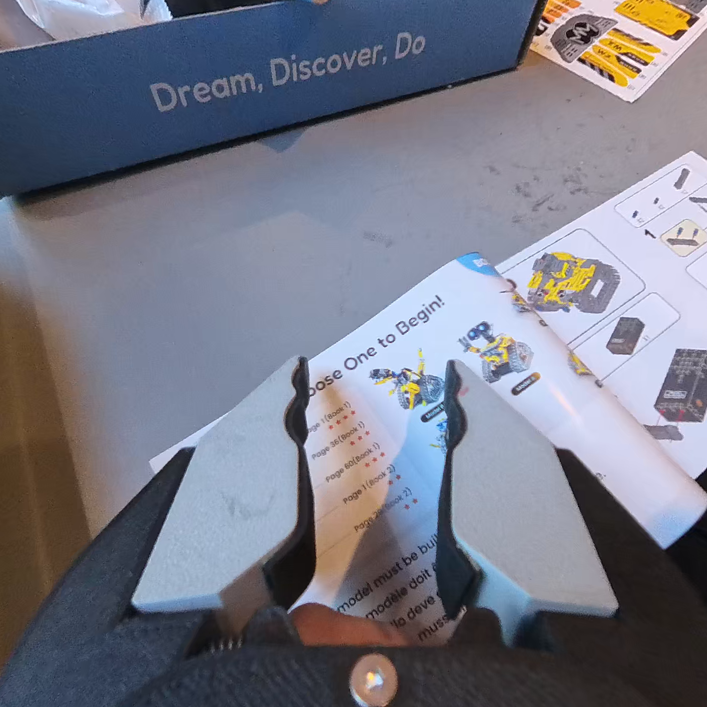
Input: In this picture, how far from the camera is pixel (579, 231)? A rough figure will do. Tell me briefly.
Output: The z-distance from the camera to pixel (579, 231) is 0.22 m.
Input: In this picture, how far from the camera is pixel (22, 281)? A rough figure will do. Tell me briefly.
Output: The z-distance from the camera to pixel (22, 281) is 0.19 m.
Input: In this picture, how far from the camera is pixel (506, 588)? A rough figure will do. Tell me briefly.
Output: The z-distance from the camera to pixel (506, 588) is 0.06 m.
